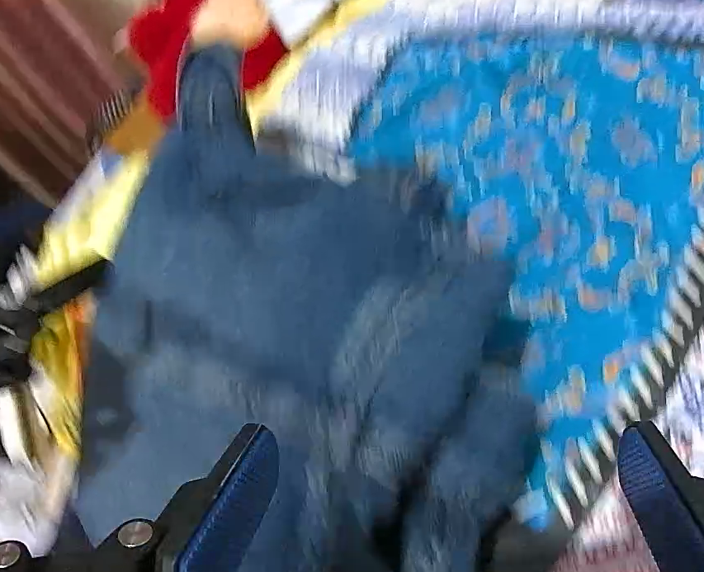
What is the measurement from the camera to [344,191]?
0.750 feet

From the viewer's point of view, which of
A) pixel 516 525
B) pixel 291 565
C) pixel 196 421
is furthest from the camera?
pixel 196 421

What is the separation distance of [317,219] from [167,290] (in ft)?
0.307

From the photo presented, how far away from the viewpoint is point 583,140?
0.246m

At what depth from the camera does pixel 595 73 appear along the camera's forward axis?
246 millimetres

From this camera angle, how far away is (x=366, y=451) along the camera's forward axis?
150mm

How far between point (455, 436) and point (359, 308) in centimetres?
5.7

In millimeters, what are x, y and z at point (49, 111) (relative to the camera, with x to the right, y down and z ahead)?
(-1052, -573, 1427)

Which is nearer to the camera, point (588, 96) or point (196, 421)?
point (196, 421)

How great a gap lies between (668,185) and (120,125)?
77.3 centimetres

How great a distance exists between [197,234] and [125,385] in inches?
3.52

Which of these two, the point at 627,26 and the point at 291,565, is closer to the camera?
the point at 291,565

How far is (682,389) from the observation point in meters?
0.165

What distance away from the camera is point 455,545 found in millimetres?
152

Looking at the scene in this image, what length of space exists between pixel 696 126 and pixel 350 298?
7.26 inches

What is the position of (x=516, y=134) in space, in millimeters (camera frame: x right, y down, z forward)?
(96, -92, 283)

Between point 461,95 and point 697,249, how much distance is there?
18.5 centimetres

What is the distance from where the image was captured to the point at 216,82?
287 mm

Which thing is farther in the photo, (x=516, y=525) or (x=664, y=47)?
(x=664, y=47)

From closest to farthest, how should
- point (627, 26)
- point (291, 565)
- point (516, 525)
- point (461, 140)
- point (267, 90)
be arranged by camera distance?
point (291, 565), point (516, 525), point (627, 26), point (461, 140), point (267, 90)

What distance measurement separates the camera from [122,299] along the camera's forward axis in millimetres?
273

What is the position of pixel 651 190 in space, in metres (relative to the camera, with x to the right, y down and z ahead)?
(0.140, -0.047, 0.207)

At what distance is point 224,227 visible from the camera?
0.858 ft
